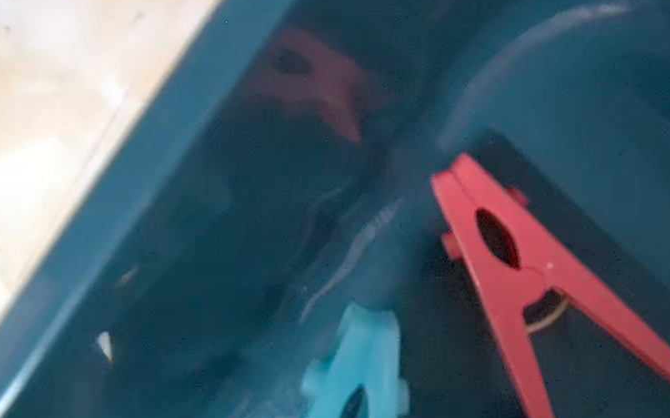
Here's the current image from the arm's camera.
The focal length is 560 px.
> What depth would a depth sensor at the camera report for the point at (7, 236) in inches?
5
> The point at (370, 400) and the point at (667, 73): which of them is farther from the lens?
point at (667, 73)
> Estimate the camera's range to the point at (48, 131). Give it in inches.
5
